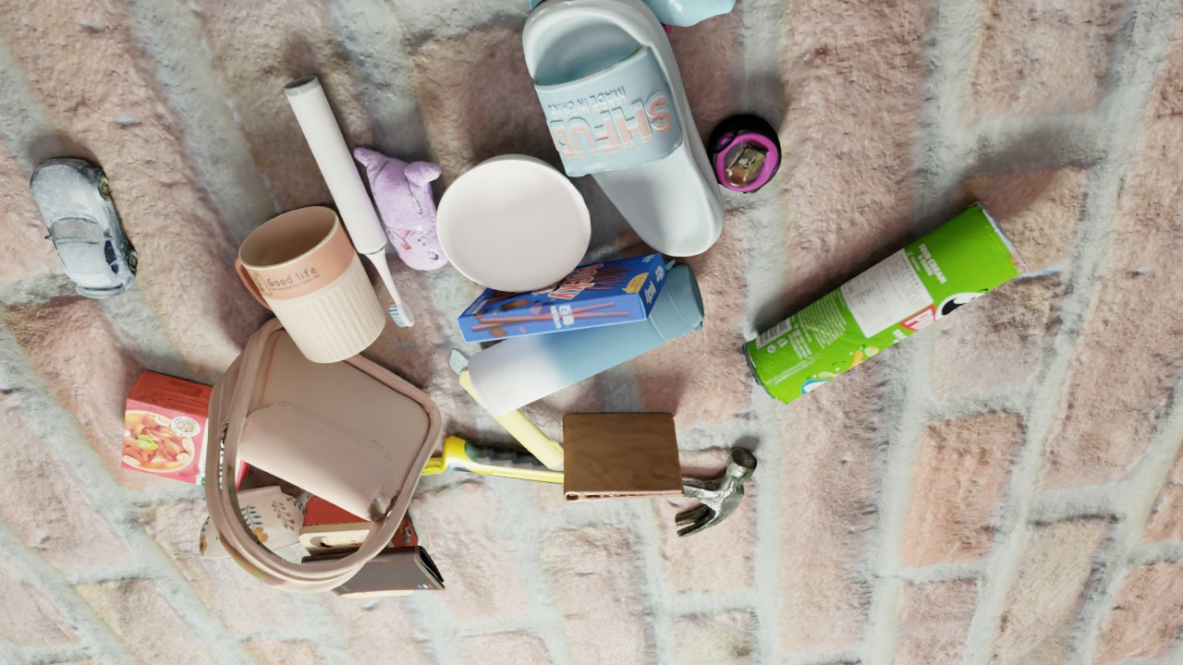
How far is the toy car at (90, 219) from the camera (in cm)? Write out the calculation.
Opposite edges: (57, 157), (111, 297)
Real size ~ 12.2 cm
Apparent size = sqrt((111 - 57)**2 + (297 - 157)**2) = 150 px
Focal length ~ 850 px
Distance from the camera = focal length * real size / apparent size = 850 * 12.2 / 150 = 69.1 cm
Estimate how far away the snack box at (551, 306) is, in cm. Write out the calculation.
Opposite edges: (458, 316), (664, 283)
Real size ~ 17.0 cm
Apparent size = sqrt((664 - 458)**2 + (316 - 283)**2) = 209 px
Distance from the camera = focal length * real size / apparent size = 850 * 17.0 / 209 = 69.1 cm
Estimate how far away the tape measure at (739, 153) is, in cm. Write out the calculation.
Opposite edges: (743, 113), (743, 192)
Real size ~ 6.2 cm
Apparent size = 192 - 113 = 79 px
Distance from the camera = focal length * real size / apparent size = 850 * 6.2 / 79 = 66.7 cm
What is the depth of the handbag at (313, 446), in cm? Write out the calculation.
Opposite edges: (364, 356), (263, 582)
Real size ~ 21.2 cm
Apparent size = sqrt((364 - 263)**2 + (582 - 356)**2) = 248 px
Distance from the camera = focal length * real size / apparent size = 850 * 21.2 / 248 = 72.7 cm
